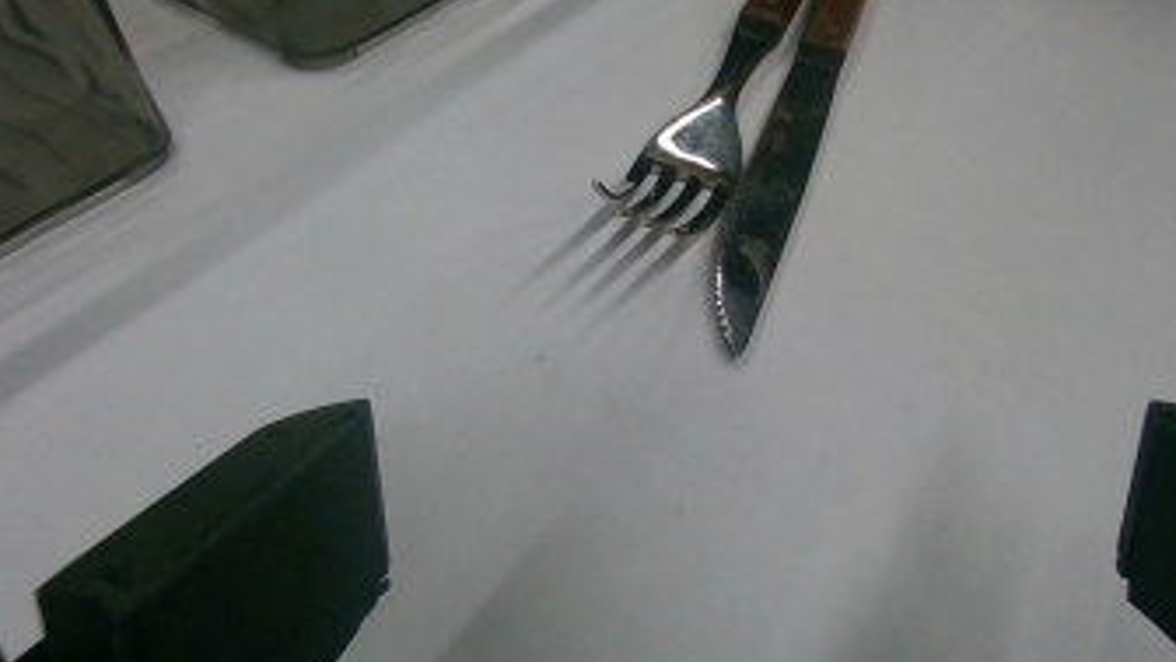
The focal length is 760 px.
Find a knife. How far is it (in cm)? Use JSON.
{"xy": [771, 187], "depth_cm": 18.1}
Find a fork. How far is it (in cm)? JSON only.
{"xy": [694, 148], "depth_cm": 18.6}
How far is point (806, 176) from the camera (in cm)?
18.5
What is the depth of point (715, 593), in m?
0.12
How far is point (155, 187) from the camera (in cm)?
16.1
